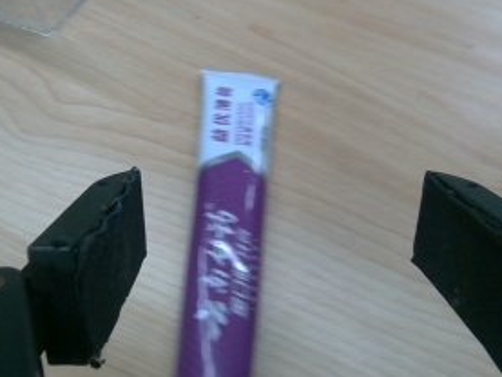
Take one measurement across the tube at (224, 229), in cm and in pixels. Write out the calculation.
Actual size: about 3.1 cm
Endpoints: (192, 227), (261, 233)
Size in the image = sqrt((261 - 192)^2 + (233 - 227)^2) = 69 px
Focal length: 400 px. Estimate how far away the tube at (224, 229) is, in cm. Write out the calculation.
Distance from the camera = focal length * actual size / size in the image = 400 * 3.1 / 69 = 18.0 cm
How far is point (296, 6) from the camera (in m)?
0.276
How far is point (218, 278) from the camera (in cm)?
16.1
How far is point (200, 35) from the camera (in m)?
0.255
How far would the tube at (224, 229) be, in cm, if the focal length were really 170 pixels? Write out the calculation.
Distance from the camera = focal length * actual size / size in the image = 170 * 3.1 / 69 = 7.6 cm
